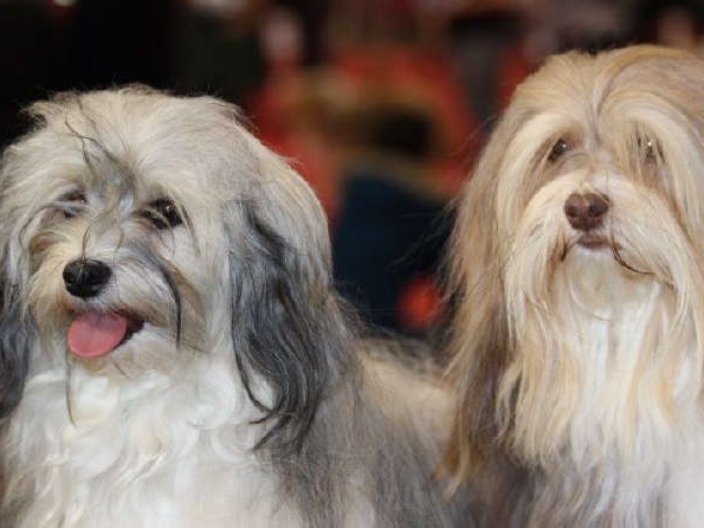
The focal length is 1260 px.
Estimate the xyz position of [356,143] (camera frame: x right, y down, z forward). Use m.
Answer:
(0.02, -0.40, 4.17)

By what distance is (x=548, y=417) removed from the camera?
2.22 meters

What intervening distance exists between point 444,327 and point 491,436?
377 millimetres

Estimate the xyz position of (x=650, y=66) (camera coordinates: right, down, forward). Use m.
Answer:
(0.51, -0.34, 2.17)

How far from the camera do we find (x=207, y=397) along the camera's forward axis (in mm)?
2190

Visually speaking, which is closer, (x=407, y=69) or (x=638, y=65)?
(x=638, y=65)

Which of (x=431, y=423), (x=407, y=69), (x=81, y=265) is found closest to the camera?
(x=81, y=265)

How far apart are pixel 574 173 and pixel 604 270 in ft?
0.57

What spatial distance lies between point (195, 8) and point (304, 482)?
9.74 ft

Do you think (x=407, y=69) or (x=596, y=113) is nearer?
(x=596, y=113)

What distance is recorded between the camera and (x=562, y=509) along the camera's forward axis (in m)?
2.23

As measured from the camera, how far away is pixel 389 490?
7.75 ft

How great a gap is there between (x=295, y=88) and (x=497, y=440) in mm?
2627

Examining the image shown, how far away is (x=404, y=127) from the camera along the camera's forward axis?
13.8 ft

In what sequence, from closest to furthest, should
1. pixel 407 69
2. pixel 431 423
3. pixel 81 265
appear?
1. pixel 81 265
2. pixel 431 423
3. pixel 407 69

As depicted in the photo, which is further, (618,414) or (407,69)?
(407,69)

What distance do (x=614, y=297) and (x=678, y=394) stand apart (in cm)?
20

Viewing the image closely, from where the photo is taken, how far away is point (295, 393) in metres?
2.17

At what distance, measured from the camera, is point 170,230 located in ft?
7.11

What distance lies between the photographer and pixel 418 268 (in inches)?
112

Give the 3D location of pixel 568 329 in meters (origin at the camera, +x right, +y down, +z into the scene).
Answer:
(0.38, 0.11, 2.20)

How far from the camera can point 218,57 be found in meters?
4.79

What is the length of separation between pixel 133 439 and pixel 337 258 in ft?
6.30
